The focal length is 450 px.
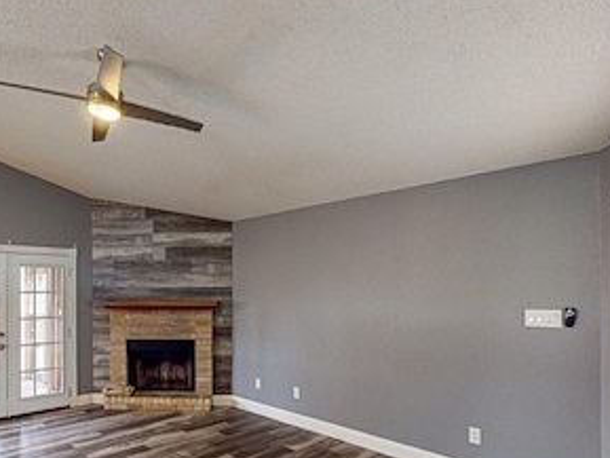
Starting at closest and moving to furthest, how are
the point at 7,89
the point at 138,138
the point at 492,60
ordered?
1. the point at 492,60
2. the point at 7,89
3. the point at 138,138

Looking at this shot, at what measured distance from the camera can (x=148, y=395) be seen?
511cm

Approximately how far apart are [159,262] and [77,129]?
7.70 feet

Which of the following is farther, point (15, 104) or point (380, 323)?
point (380, 323)

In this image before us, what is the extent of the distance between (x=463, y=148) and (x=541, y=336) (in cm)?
142

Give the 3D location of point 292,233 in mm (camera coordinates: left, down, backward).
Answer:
(219, 86, -5135)

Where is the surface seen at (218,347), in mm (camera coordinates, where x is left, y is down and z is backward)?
(1176, 1551, -5550)

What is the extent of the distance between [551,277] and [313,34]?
236cm

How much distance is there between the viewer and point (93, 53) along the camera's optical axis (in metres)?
2.53

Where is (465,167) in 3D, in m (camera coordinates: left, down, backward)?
(-1.12, -0.41, -3.73)

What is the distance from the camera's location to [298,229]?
16.7ft

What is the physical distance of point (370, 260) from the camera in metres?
4.42

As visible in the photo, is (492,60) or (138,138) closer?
(492,60)

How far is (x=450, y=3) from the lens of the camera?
206 centimetres

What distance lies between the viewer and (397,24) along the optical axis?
7.17ft

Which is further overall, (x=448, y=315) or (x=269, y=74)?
(x=448, y=315)

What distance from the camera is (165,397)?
201 inches

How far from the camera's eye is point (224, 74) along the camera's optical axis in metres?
2.63

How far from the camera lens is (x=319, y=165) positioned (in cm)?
386

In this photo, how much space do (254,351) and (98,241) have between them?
245 cm

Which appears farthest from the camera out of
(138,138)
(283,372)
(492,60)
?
(283,372)

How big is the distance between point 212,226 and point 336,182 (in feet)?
7.13

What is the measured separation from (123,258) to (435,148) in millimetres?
3950
